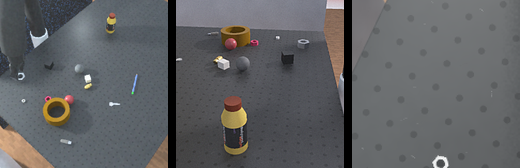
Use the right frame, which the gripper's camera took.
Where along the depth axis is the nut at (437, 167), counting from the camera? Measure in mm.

333 mm

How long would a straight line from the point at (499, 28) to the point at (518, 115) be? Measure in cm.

8.4 cm

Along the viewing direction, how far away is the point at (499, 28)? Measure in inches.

14.0 in

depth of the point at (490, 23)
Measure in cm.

35.8 cm

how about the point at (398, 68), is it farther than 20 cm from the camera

yes

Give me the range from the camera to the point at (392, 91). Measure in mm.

354 mm

